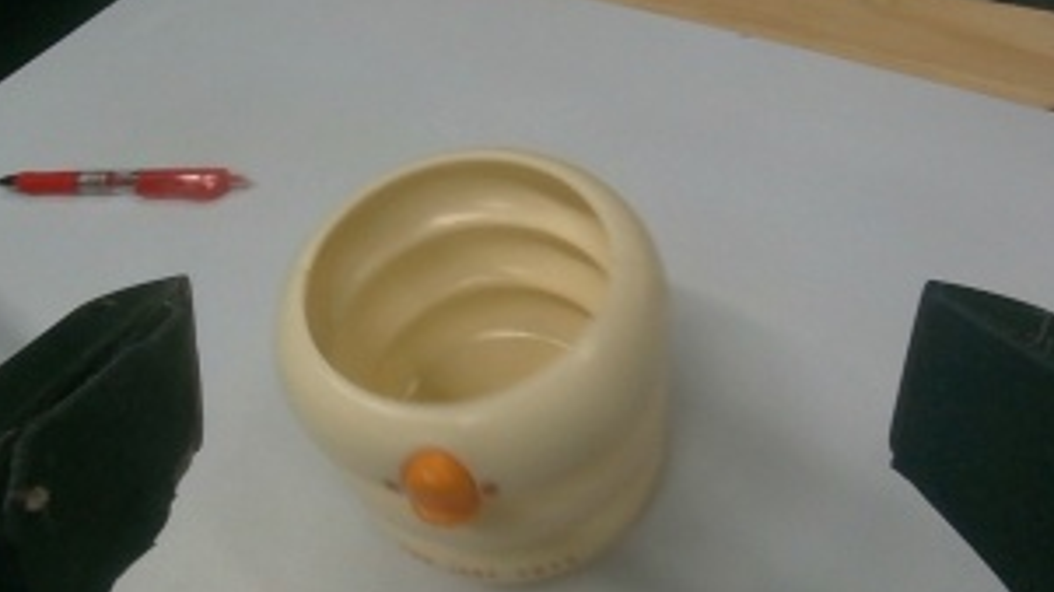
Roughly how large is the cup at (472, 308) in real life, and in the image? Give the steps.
Physical span: about 12.1 cm
Edge pixels: (472, 152), (472, 576)
Apparent span = 576 - 152 = 424 px
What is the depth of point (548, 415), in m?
0.166
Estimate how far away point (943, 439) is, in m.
0.082
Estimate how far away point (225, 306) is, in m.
0.329
